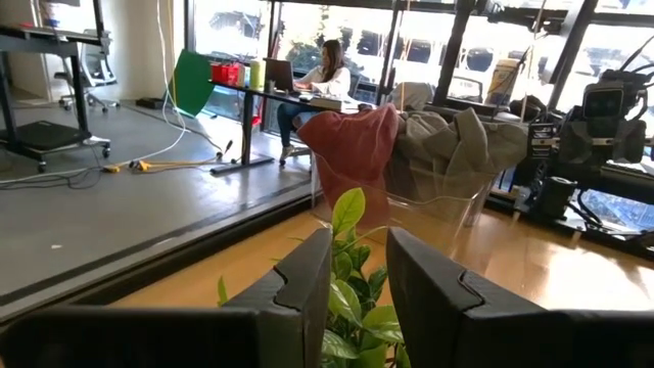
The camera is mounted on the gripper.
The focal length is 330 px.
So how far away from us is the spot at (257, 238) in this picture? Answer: about 0.461 meters
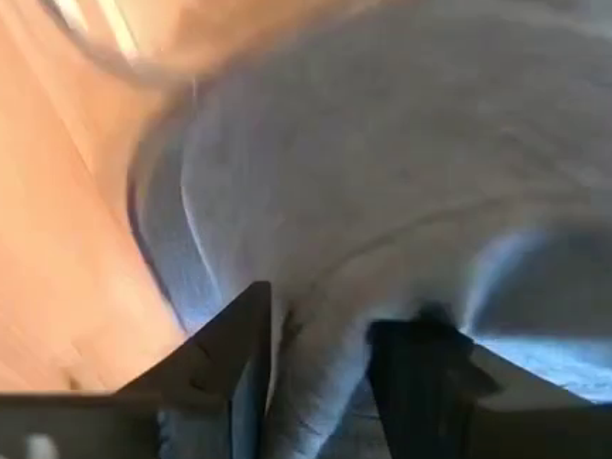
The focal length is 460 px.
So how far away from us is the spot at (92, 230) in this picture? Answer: about 0.205 meters
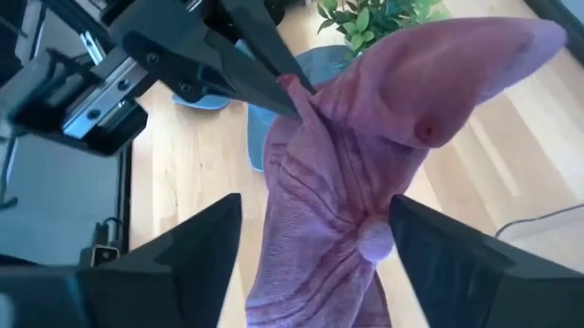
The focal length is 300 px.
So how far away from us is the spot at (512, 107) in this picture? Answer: about 0.402 meters
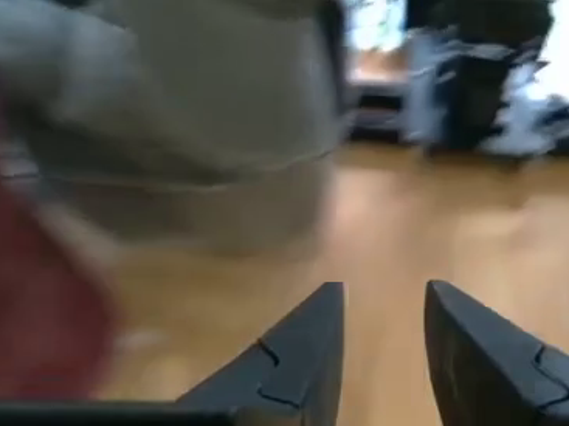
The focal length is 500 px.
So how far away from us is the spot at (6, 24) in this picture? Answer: about 0.296 meters
